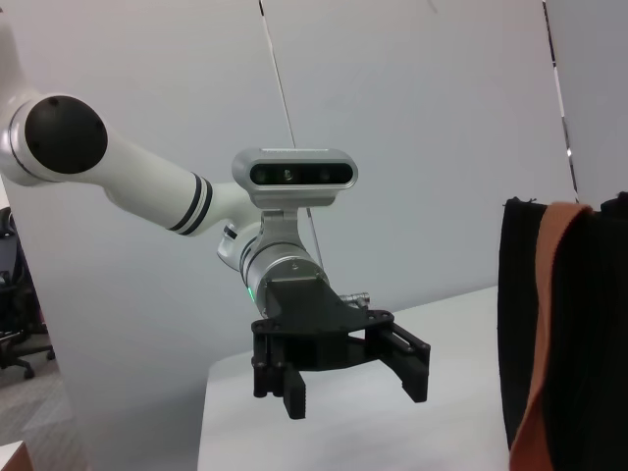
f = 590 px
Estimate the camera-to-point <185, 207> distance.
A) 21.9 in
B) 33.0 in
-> A
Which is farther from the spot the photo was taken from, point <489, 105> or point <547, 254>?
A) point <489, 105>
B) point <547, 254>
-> A
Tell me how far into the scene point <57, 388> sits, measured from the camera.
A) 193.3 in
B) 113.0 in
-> B
